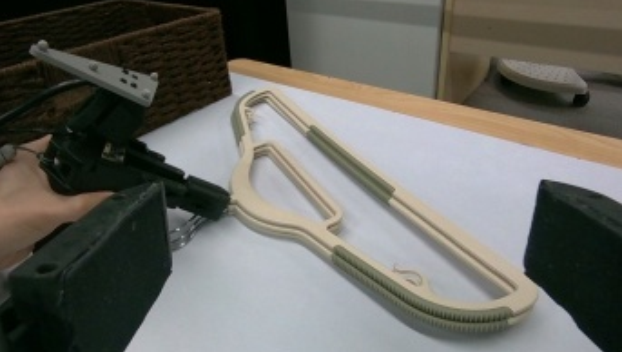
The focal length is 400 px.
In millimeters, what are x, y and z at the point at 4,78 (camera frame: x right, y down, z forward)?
(-287, -91, 366)

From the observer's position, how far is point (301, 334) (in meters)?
0.251

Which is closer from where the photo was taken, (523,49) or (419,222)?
(419,222)

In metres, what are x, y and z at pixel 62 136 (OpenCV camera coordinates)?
(-0.178, -0.028, 0.281)

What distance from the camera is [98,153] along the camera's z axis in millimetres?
287

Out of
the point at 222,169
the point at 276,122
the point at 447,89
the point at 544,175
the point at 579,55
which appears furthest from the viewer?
the point at 447,89

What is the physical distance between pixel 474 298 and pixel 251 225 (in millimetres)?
183

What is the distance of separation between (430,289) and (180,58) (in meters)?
0.403

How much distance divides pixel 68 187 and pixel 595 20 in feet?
4.655

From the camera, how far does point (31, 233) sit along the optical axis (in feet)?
0.882

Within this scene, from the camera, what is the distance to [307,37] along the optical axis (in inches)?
66.17

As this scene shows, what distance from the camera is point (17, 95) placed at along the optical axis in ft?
1.237

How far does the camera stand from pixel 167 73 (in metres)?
0.488

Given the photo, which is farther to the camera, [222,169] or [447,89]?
[447,89]

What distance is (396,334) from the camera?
0.245 metres

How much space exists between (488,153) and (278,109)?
260 millimetres

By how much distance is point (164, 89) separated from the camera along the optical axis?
1.616 ft

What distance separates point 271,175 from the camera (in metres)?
0.400

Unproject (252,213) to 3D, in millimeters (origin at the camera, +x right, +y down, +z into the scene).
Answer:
(-51, 32, 345)

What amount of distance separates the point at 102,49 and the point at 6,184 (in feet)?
0.669

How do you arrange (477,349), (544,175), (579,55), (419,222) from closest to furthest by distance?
1. (477,349)
2. (419,222)
3. (544,175)
4. (579,55)

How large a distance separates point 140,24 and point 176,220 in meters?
0.436

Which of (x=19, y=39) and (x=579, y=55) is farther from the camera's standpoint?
(x=579, y=55)
